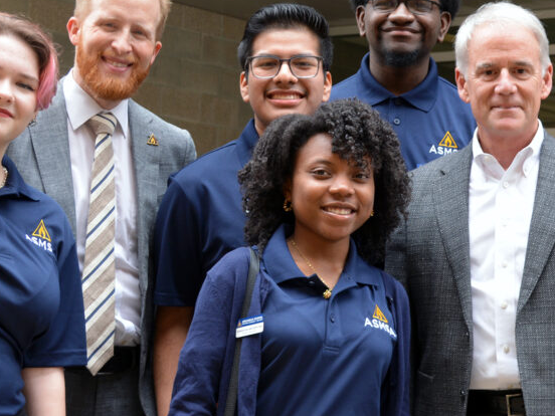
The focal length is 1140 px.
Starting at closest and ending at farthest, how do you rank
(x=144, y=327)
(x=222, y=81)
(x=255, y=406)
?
1. (x=255, y=406)
2. (x=144, y=327)
3. (x=222, y=81)

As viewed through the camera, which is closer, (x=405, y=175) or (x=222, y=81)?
(x=405, y=175)

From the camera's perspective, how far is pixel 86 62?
372 cm

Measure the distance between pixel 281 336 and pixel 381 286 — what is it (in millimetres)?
363

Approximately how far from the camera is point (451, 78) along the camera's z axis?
34.6 ft

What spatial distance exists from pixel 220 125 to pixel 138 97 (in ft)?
3.28

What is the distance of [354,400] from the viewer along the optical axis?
9.59 feet

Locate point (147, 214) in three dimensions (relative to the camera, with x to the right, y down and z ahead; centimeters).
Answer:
(-42, 2, 368)

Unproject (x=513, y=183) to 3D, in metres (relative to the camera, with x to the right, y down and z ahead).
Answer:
(0.68, -0.07, 3.33)

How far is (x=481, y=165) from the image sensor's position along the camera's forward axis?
3.38 meters

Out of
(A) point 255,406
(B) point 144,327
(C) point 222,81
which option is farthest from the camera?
(C) point 222,81

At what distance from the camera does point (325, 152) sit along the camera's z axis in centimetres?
303

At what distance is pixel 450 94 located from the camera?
162 inches

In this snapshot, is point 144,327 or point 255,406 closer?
point 255,406

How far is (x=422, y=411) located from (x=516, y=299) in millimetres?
410

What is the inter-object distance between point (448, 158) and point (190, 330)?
1.00 metres

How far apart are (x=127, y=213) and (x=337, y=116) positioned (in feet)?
3.15

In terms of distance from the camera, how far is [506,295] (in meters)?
3.18

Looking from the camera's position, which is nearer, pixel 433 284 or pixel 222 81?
pixel 433 284

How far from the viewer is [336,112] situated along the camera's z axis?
3.05 metres

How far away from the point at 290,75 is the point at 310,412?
44.9 inches

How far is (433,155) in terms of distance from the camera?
3.86m

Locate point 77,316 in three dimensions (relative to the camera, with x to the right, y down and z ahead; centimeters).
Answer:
(-54, 29, 312)
